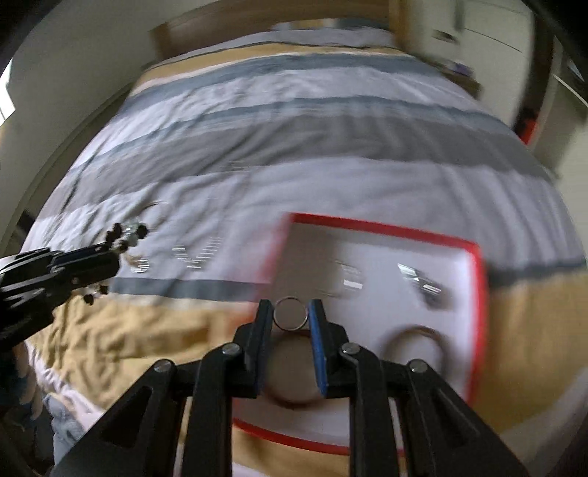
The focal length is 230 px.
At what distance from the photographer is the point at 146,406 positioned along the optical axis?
46 mm

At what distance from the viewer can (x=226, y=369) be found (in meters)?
0.068

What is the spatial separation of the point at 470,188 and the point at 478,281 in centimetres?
16.8

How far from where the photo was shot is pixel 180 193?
32.0 cm

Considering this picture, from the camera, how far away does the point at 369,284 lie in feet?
0.692

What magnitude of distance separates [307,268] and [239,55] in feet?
4.069

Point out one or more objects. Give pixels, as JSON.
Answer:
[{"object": "silver bangle", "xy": [419, 339]}, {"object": "small silver ring", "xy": [290, 318]}]

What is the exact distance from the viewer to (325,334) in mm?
88

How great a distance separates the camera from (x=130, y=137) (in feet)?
1.714

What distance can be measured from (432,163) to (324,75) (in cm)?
48.9

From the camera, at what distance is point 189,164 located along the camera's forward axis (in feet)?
1.163

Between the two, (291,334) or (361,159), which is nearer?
(291,334)

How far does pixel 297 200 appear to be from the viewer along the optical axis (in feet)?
0.906

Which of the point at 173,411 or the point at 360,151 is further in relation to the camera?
the point at 360,151

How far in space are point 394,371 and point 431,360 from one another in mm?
148

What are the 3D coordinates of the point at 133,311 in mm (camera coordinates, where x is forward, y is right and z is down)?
(221, -194, 80)

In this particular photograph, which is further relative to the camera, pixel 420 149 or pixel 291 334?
pixel 420 149

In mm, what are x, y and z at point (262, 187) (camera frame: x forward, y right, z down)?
(297, -39, -80)
